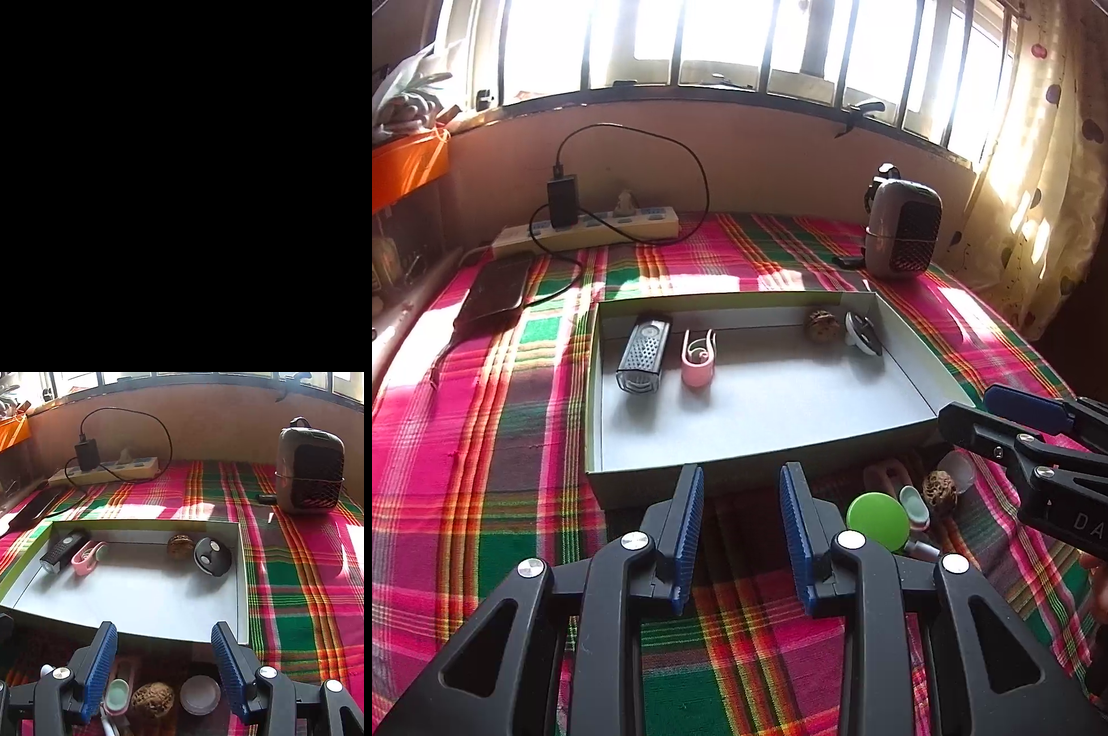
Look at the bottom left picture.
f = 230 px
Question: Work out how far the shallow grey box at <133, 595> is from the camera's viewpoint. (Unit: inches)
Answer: 9 in

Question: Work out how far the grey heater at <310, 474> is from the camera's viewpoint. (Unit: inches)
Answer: 11 in

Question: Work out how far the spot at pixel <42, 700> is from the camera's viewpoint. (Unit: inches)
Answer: 2 in

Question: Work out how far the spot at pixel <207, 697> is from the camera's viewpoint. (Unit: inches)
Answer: 5 in

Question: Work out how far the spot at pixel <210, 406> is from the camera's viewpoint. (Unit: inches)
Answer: 18 in

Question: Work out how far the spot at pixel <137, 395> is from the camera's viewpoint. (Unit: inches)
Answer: 18 in

